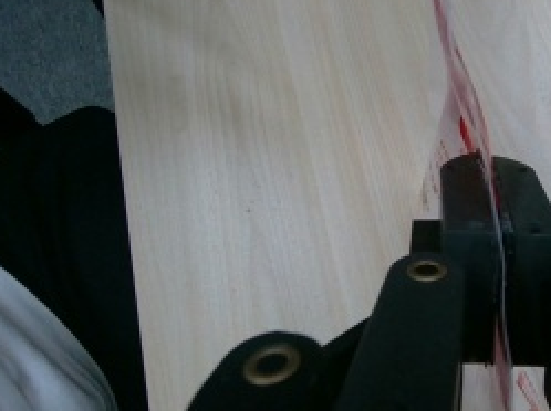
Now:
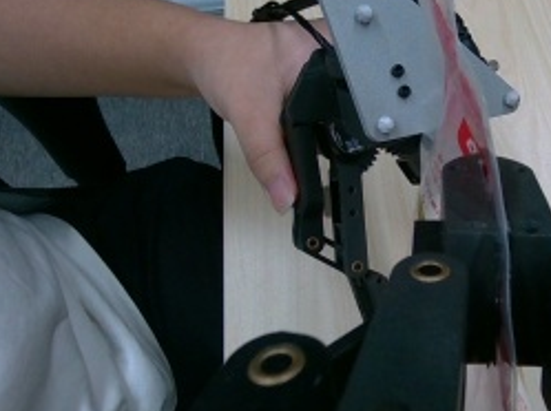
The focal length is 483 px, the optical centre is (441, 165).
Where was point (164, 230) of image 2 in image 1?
[73, 213]
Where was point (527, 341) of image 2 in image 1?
on the gripper
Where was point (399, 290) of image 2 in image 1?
on the gripper
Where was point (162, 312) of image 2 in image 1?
[87, 312]
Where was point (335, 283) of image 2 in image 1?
[278, 282]
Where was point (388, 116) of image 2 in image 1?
moved
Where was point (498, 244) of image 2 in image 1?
on the gripper
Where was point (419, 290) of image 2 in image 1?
on the gripper
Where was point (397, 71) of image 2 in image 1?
moved
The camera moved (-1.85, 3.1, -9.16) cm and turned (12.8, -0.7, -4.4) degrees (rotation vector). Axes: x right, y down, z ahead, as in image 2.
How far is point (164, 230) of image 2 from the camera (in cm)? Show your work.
In image 1: (73, 213)
Lens distortion: small
Corrected for the turn = (73, 213) rotated by (-12.8, 0.7, 4.4) degrees = (60, 295)
Disparity in x = 60 - 164 = -104 px
Pixels from centre = 60 - 441 = -381 px
Depth = (focal length × move right - pixels from centre × move ahead) / disparity = (483 × (-1.85) - (-381) × (-9.16)) / (-104) = (-893.55 - 3489.96) / (-104) = -4383.51 / (-104) = 42.1 cm
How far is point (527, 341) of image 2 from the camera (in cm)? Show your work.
In image 1: it moves with the camera, so can't triangulate
Estimated depth ≈ 8.0 cm
